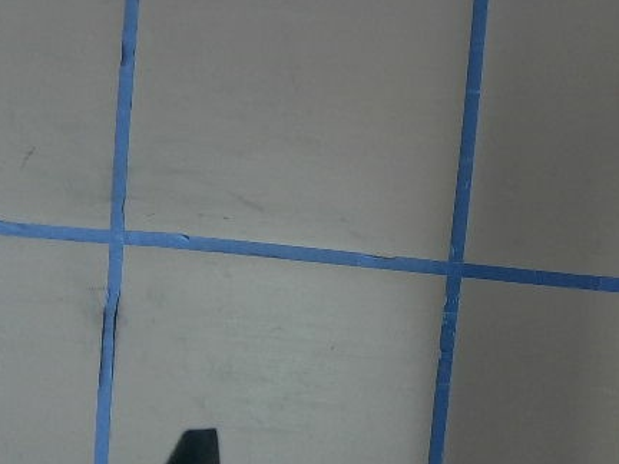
### What's the camera's distance to the point at (169, 80)? Answer in m. Just the number.
0.469

### Estimate the camera's range to the point at (48, 344). Answer in m. Just the number.
0.503

### Compute the depth of the point at (380, 371) in camera coordinates. Answer in m. Just the number.
0.464

### Along the camera's depth axis, how much farther is the point at (19, 364) than the point at (591, 125)? Answer in m. Just the number.
0.085

### How far back from the lens is the point at (356, 234)? Answer in m. Just the number.
0.458

